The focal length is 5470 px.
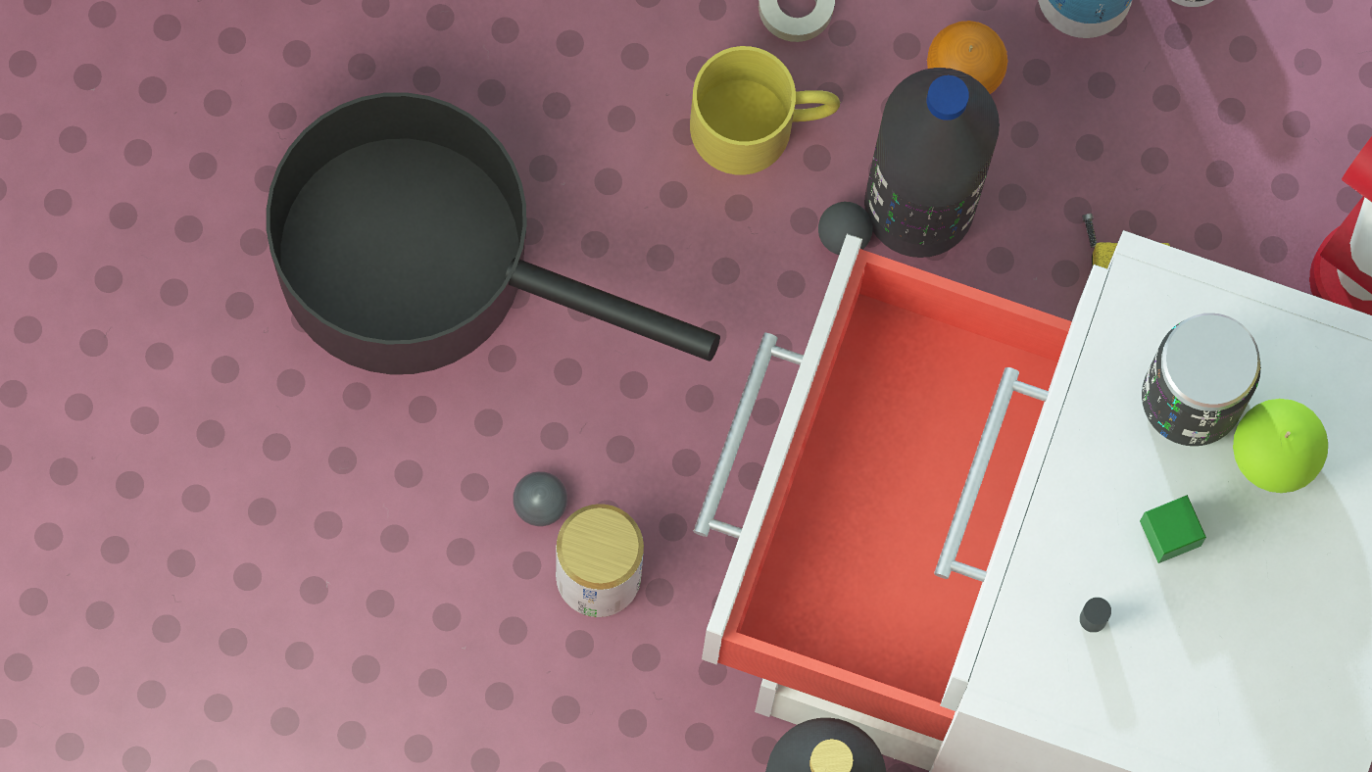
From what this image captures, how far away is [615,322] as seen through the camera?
4.165 m

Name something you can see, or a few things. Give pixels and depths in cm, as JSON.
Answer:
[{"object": "bolt", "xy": [1090, 228], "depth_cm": 431.3}, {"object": "cap", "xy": [1095, 614], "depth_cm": 377.1}]

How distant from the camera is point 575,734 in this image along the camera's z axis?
4219 millimetres

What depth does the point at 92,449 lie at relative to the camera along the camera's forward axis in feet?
13.976

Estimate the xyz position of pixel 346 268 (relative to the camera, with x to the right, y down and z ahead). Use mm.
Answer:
(-267, -92, 4294)

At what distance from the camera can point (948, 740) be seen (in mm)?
3901

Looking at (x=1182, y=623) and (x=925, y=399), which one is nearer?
(x=1182, y=623)

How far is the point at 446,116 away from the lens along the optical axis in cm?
423.7

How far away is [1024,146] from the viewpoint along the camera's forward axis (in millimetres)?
4335

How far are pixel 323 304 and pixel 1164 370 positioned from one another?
83.2 centimetres

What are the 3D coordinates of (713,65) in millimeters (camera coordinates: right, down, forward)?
(22, -250, 4267)

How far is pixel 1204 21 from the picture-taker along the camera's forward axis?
171.72 inches

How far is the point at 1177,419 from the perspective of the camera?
12.355ft

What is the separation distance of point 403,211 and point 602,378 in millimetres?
206

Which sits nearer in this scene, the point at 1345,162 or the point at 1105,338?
the point at 1105,338

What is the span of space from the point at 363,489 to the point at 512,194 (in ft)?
0.845

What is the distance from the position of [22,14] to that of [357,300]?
356mm
